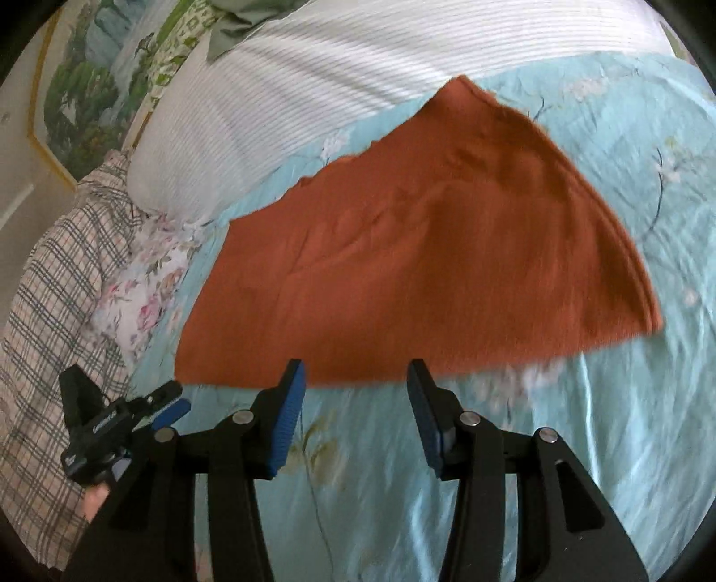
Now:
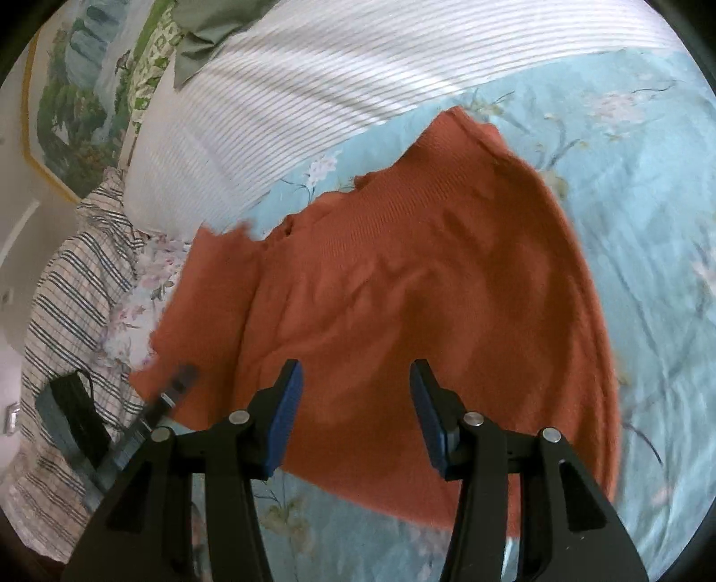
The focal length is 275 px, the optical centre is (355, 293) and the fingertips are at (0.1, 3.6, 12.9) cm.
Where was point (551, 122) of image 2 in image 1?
[533, 97]
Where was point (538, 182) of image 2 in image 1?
[530, 123]
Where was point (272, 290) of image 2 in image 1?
[288, 237]
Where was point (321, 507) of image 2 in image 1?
[356, 410]
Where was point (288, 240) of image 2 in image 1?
[304, 192]
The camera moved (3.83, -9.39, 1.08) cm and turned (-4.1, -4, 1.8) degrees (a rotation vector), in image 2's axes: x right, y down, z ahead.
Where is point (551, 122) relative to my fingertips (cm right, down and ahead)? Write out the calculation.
Same point in image 1: (533, 97)
Lens distortion: too large to triangulate
Depth: about 15.9 cm
Right of the camera: about 17.2 cm
Down from the camera: about -15.0 cm
From the fingertips = (right, down, depth) - fingertips = (17.2, -15.0, 15.9) - (0.1, 3.6, 12.9) = (17.1, -18.6, 3.0) cm
Between the fingers? no
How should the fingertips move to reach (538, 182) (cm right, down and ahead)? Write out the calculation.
Same point in image 1: (530, 123)
Lens distortion: too large to triangulate
Depth: about 13.4 cm
Right of the camera: about 11.5 cm
Down from the camera: about -7.0 cm
From the fingertips = (right, down, depth) - fingertips = (11.5, -7.0, 13.4) - (0.1, 3.6, 12.9) = (11.4, -10.6, 0.5) cm
Between the fingers? no
